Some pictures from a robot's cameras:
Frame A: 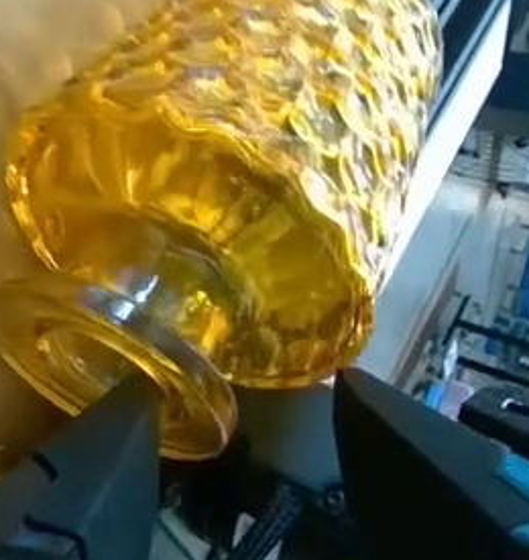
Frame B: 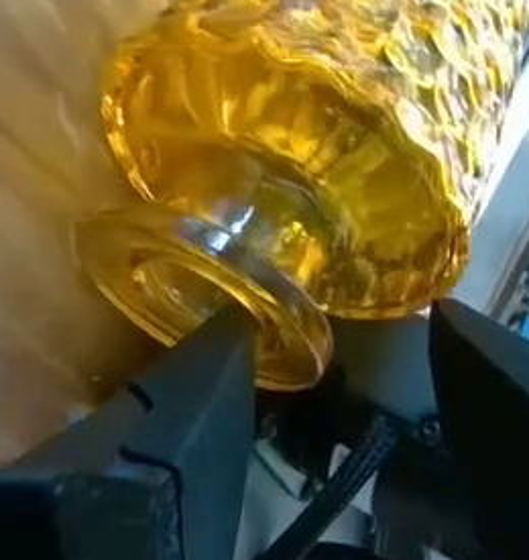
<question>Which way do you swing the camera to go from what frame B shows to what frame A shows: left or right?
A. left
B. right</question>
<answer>B. right</answer>
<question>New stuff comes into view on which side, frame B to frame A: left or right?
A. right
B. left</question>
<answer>A. right</answer>
